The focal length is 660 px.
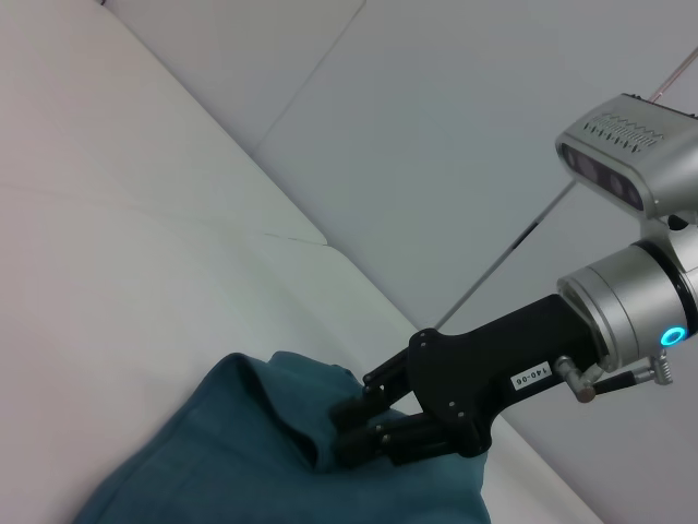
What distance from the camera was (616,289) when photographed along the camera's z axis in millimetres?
360

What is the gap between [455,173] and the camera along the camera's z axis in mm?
849

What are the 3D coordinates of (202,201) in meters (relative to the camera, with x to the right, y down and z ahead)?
(-0.144, -0.067, 0.690)

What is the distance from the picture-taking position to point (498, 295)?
2.686 feet

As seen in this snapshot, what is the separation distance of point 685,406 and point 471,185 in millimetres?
348

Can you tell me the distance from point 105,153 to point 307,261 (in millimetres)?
256

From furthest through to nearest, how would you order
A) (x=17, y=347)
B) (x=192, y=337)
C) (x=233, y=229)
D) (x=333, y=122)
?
(x=333, y=122), (x=233, y=229), (x=192, y=337), (x=17, y=347)

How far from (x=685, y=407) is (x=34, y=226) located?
66.7 cm

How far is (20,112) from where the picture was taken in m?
0.556

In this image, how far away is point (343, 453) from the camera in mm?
367

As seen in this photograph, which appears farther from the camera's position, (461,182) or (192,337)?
(461,182)

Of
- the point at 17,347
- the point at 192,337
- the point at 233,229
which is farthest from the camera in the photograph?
the point at 233,229

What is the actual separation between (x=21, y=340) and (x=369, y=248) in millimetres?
602

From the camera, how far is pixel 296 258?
75.2 centimetres

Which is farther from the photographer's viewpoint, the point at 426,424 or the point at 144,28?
the point at 144,28

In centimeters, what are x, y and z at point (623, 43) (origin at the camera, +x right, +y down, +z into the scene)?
(31.9, -25.2, 76.0)

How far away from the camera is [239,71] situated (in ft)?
3.321

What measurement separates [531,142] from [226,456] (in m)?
0.591

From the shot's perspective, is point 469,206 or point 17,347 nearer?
point 17,347

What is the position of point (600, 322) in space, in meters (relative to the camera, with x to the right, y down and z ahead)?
(0.137, 0.030, 0.354)

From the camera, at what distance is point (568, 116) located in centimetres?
78.7

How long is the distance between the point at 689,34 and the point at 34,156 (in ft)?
2.204

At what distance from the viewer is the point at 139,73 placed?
929 millimetres
